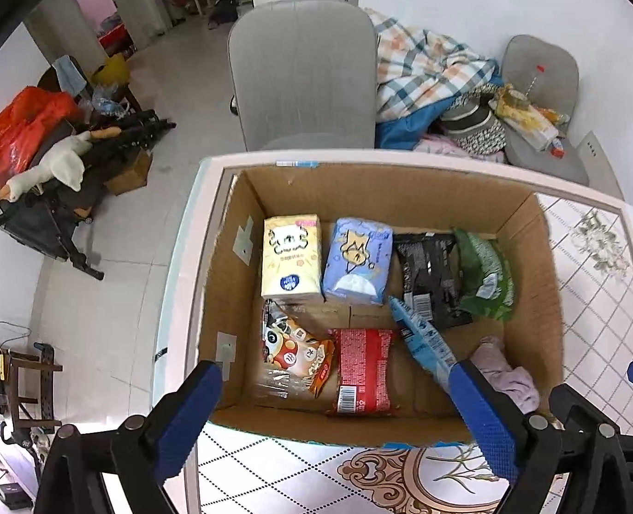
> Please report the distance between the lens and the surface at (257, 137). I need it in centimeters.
79.0 cm
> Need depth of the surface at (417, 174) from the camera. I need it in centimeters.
26.6 cm
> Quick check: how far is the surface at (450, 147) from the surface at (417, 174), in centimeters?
75.8 cm
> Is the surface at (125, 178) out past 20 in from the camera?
yes
